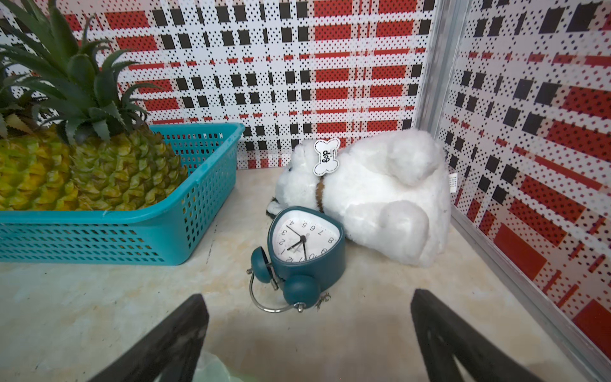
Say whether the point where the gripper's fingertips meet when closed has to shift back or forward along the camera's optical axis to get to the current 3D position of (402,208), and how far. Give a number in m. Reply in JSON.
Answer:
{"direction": "forward", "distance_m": 0.093}

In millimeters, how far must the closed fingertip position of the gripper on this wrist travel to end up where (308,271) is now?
121

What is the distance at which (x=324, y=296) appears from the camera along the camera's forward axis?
0.234m

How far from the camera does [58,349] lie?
0.206 meters

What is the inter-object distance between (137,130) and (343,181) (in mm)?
234

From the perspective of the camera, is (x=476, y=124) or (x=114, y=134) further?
(x=476, y=124)

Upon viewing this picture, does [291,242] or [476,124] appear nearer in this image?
[291,242]

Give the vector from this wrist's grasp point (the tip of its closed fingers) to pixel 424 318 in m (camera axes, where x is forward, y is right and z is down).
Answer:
(-0.009, 0.047, -0.002)

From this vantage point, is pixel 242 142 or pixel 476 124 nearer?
pixel 476 124

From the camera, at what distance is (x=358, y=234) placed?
0.229 meters

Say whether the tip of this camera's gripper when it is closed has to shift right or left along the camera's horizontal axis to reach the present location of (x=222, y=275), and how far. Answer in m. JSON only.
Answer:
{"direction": "left", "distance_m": 0.106}

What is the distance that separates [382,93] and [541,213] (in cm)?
31.8

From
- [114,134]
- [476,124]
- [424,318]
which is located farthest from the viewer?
[476,124]

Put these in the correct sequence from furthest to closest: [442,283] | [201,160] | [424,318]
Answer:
[201,160] > [442,283] > [424,318]

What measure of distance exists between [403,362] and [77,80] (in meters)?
0.376

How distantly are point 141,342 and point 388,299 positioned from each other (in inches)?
8.80

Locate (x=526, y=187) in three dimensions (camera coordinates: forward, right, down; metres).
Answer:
(0.287, 0.294, -0.001)

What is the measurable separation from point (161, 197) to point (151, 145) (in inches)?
2.22

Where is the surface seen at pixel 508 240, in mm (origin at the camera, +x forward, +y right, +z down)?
(317, 298, 72)

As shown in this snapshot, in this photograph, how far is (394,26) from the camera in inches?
15.68

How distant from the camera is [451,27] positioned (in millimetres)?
376

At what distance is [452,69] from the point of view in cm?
40.2

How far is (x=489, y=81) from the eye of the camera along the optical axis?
12.94 inches

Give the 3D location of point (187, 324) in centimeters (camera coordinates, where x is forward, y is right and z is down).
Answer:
(8.1, -4.6, 4.9)

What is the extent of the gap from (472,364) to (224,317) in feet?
0.736

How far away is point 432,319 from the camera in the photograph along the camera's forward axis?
81 millimetres

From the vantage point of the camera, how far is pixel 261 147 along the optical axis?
0.518 metres
